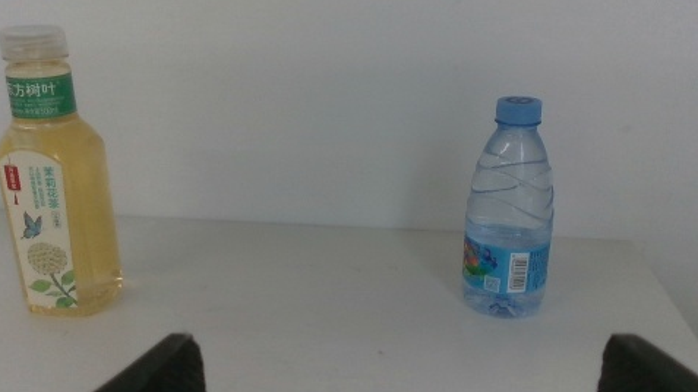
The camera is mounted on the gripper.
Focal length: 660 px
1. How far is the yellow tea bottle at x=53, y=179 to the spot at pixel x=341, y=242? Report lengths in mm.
The distance separating the yellow tea bottle at x=53, y=179 and the spot at pixel x=341, y=242 is roughly 272 mm.
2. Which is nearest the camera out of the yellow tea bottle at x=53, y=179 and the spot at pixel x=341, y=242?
In the comparison between the yellow tea bottle at x=53, y=179 and the spot at pixel x=341, y=242, the closer to the camera is the yellow tea bottle at x=53, y=179.
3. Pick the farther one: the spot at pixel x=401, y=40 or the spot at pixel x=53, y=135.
Between the spot at pixel x=401, y=40 and the spot at pixel x=53, y=135, the more distant from the lens is the spot at pixel x=401, y=40.
